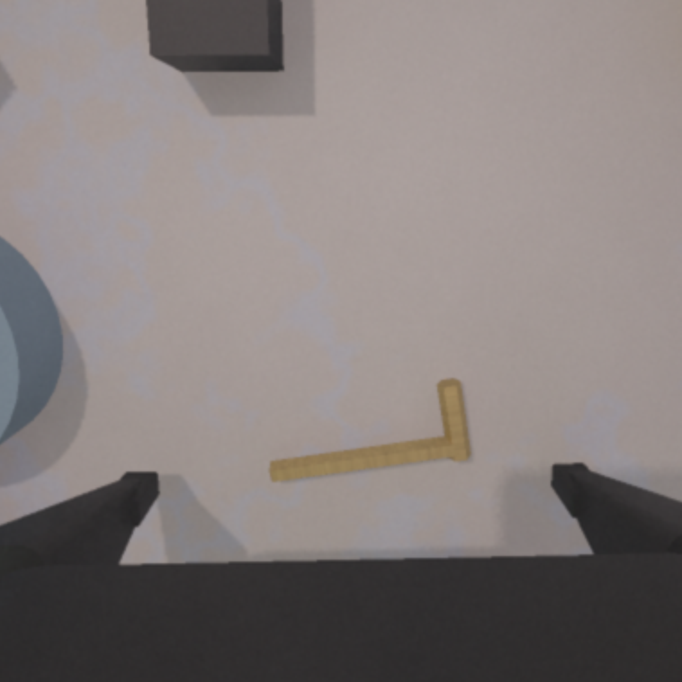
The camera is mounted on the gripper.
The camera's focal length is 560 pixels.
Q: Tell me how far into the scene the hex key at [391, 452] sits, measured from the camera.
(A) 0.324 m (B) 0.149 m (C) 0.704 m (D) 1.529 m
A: B
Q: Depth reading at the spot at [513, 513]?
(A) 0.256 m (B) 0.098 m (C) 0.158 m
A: C
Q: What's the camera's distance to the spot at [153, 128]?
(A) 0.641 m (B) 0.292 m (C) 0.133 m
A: C
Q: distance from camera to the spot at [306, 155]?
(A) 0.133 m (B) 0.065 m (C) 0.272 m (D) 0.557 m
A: A
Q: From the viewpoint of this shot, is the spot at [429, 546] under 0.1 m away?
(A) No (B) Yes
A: A
